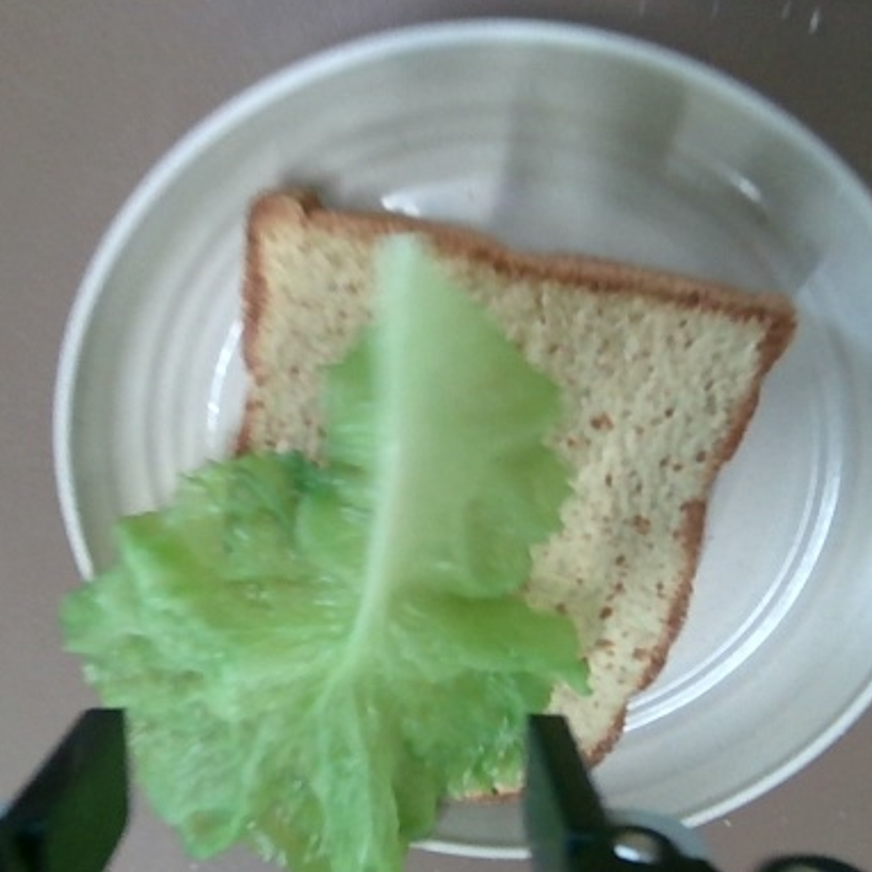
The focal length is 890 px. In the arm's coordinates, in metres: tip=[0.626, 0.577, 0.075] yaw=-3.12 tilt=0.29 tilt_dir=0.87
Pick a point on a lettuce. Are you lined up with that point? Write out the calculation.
Lettuce: at (311, 635)
Where the gripper would land: (363, 667)
Offset right in the picture ≈ -0.012 m
Offset up in the picture ≈ 0.004 m
Picture right, in the arm's axes = (cos(yaw), sin(yaw)) = (cos(-3.12), sin(-3.12)) = (-1.000, -0.022)
Picture up, in the arm's axes = (-sin(yaw), cos(yaw)) = (0.022, -1.000)
Move = offset right × picture right + offset up × picture up = -0.012 × (-1.000, -0.022) + 0.004 × (0.022, -1.000) = (0.012, -0.004) m
Goal = tip + move = (0.626, 0.577) + (0.012, -0.004) = (0.638, 0.573) m
Distance to move = √(0.012² + (-0.004)²) = 0.013 m
Lined up (within 0.02 m)? 0.013 < 0.02, so yes
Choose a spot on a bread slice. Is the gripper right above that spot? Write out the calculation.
Bread slice: at (656, 357)
Where the gripper would land: (363, 667)
Offset right in the picture ≈ 0.058 m
Offset up in the picture ≈ 0.063 m
Picture right, in the arm's axes = (cos(yaw), sin(yaw)) = (cos(-3.12), sin(-3.12)) = (-1.000, -0.022)
Picture up, in the arm's axes = (-sin(yaw), cos(yaw)) = (0.022, -1.000)
Move = offset right × picture right + offset up × picture up = 0.058 × (-1.000, -0.022) + 0.063 × (0.022, -1.000) = (-0.057, -0.064) m
Goal = tip + move = (0.626, 0.577) + (-0.057, -0.064) = (0.569, 0.513) m
Distance to move = √((-0.057)² + (-0.064)²) = 0.086 m
Lined up (within 0.02 m)? 0.086 ≥ 0.02, so no
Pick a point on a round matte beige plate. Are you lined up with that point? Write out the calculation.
Round matte beige plate: at (555, 138)
Where the gripper would land: (363, 667)
Offset right in the picture ≈ 0.035 m
Offset up in the picture ≈ 0.106 m
Picture right, in the arm's axes = (cos(yaw), sin(yaw)) = (cos(-3.12), sin(-3.12)) = (-1.000, -0.022)
Picture up, in the arm's axes = (-sin(yaw), cos(yaw)) = (0.022, -1.000)
Move = offset right × picture right + offset up × picture up = 0.035 × (-1.000, -0.022) + 0.106 × (0.022, -1.000) = (-0.033, -0.107) m
Goal = tip + move = (0.626, 0.577) + (-0.033, -0.107) = (0.593, 0.470) m
Distance to move = √((-0.033)² + (-0.107)²) = 0.112 m
Lined up (within 0.02 m)? 0.112 ≥ 0.02, so no
